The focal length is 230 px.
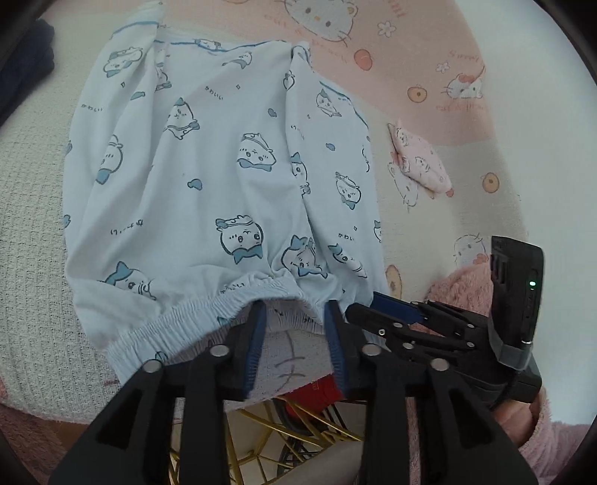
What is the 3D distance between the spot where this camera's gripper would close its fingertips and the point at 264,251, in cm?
4.3

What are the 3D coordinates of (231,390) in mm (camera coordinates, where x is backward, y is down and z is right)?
(-61, 45, -20)

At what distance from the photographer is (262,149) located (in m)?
0.17

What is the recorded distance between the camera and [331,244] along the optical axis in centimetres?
17.8

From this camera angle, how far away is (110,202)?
9.9 cm

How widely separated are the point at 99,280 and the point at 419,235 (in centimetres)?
43.0

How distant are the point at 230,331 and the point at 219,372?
2.5cm

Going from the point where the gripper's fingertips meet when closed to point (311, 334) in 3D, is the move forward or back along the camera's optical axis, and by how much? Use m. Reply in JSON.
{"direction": "forward", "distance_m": 0.052}

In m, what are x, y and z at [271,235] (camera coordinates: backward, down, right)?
(-0.155, -0.008, -0.015)

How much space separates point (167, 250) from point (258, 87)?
177 millimetres

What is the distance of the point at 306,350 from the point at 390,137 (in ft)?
1.43

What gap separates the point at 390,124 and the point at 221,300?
1.596ft

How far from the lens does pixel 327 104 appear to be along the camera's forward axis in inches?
9.16

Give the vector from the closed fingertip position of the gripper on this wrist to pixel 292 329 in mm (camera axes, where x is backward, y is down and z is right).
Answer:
(-36, 26, -1)

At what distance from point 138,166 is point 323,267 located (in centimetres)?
15.2

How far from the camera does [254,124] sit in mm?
178

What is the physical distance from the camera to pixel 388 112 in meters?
0.45

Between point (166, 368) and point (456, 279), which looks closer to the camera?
point (166, 368)

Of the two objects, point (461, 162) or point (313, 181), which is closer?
point (313, 181)

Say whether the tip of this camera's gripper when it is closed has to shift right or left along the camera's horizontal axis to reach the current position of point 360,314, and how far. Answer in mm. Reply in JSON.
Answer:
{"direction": "right", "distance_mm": 46}

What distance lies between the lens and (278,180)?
0.17 m

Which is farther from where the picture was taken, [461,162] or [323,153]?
[461,162]

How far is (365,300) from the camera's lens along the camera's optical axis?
0.609ft

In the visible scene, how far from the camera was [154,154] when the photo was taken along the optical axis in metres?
0.12

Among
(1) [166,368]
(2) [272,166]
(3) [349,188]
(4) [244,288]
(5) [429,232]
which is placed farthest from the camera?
(5) [429,232]

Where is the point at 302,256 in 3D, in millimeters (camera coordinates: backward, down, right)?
(-164, 6, 6)

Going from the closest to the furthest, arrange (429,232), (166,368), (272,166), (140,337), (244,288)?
1. (166,368)
2. (140,337)
3. (244,288)
4. (272,166)
5. (429,232)
